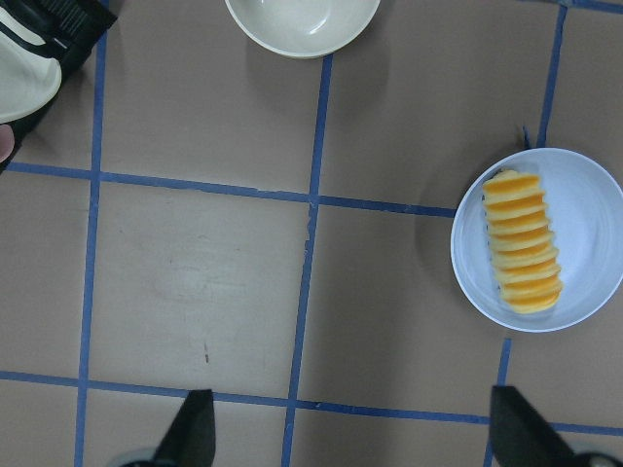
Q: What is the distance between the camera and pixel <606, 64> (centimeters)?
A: 49.1 centimeters or so.
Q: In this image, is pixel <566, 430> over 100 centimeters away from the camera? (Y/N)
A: N
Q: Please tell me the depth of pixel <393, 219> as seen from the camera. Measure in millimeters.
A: Approximately 506 millimeters.
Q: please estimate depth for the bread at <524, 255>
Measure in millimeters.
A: It's 468 millimeters away.
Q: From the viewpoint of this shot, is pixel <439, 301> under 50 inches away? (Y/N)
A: Y
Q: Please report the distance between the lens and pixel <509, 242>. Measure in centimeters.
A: Roughly 47.3 centimeters.
